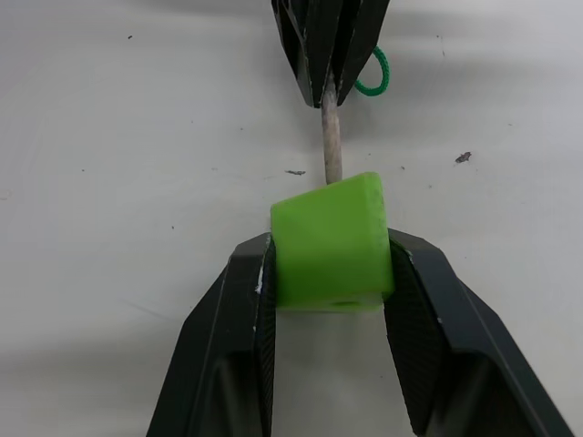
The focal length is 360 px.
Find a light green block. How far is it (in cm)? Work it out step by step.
Location: (329, 229)
Edges: (276, 250), (388, 238)
Size in pixels = √((388 − 276)² + (250 − 238)²) = 113 px
Real size ≈ 2.7 cm
Depth = focal length × real size ÷ size in pixels = 360 × 2.7 ÷ 113 = 8.6 cm
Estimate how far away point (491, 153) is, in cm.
12.6
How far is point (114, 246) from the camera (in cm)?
9.9
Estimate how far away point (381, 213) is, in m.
0.08
